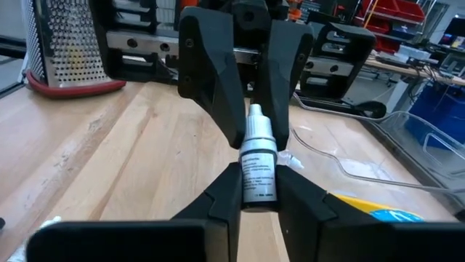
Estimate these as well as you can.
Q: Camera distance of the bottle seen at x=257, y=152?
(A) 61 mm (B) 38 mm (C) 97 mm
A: C
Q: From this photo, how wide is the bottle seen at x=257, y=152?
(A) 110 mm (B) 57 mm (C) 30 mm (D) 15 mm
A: D
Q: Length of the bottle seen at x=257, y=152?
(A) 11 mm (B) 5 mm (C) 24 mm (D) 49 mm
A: D
